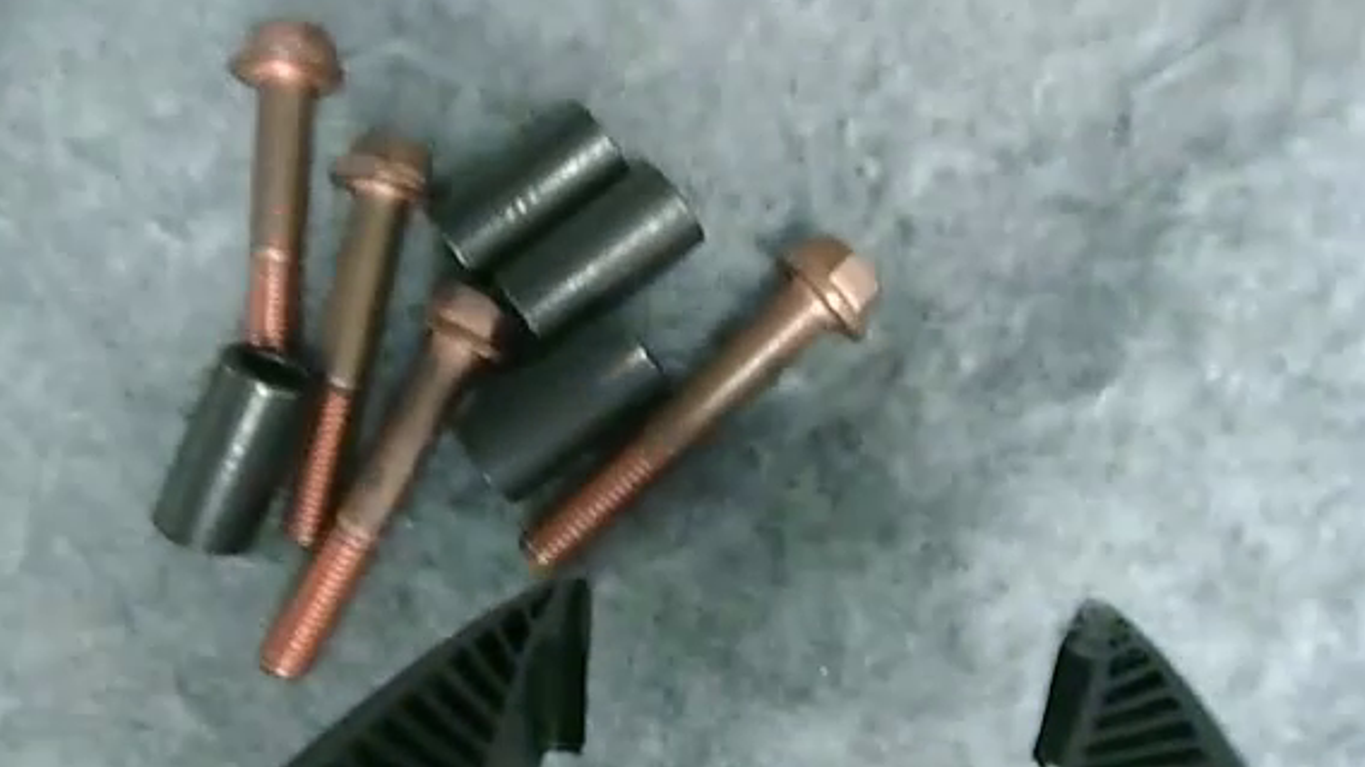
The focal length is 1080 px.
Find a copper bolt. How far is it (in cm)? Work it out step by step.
Location: (465, 323)
Edge pixels: (292, 676), (480, 294)
Span in pixels = √((480 - 292)² + (676 - 294)²) = 426 px
Actual span ≈ 7.1 cm
Depth = focal length · actual span / span in pixels = 1080 · 7.1 / 426 = 18.0 cm
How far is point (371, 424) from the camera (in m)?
0.194
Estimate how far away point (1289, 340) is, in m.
0.170
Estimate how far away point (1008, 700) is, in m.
0.166
